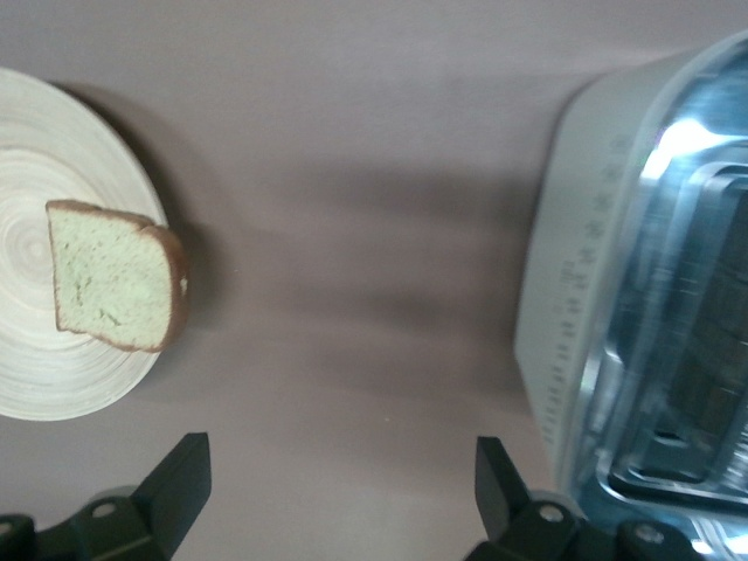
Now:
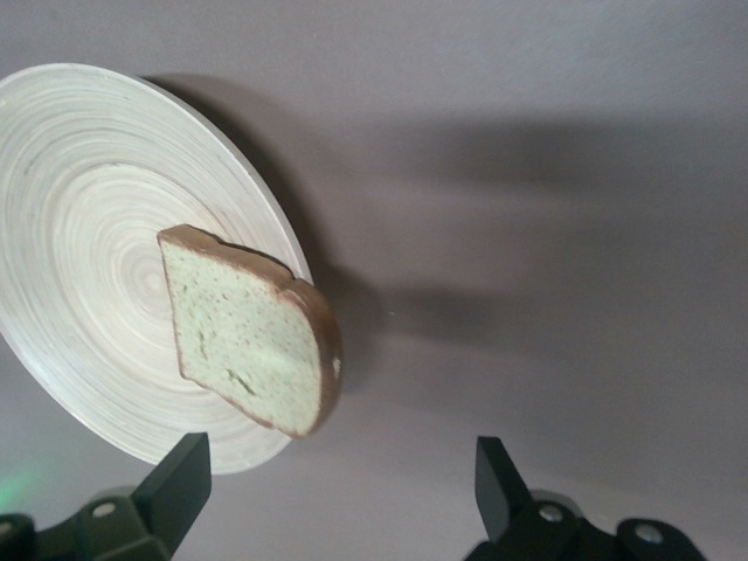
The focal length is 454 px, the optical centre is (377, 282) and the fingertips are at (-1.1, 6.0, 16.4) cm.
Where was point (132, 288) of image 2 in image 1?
[16, 257]
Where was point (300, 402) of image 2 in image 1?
[156, 318]
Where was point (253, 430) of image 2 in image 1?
[120, 367]
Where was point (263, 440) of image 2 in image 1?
[129, 372]
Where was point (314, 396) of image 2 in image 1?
[166, 308]
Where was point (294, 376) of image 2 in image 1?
[151, 297]
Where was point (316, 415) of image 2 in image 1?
[167, 324]
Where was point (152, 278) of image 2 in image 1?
[35, 246]
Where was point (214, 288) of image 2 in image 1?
[91, 238]
